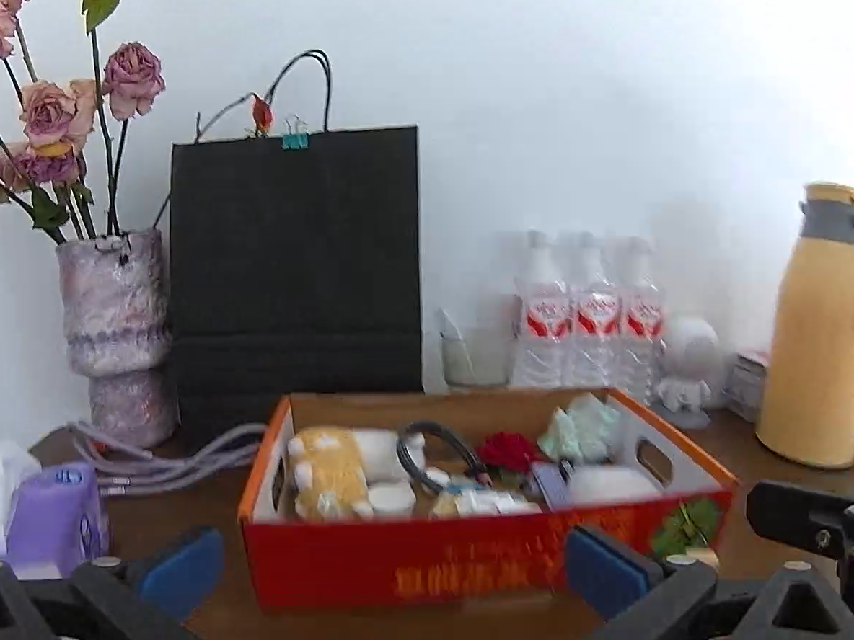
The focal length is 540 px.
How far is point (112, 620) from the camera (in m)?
0.070
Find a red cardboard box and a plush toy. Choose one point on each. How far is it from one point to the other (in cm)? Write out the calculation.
Red cardboard box: at (362, 562), depth ≈ 30.4 cm
Plush toy: at (326, 455), depth ≈ 42.1 cm
Gap across the image ≈ 6.1 cm
Depth gap = 42.1 − 30.4 = 11.7 cm
Total distance = √(gap across the image² + depth gap²) = √(6.1² + 11.7²) = 13.2 cm
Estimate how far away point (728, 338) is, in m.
0.648
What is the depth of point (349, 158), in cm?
47.4
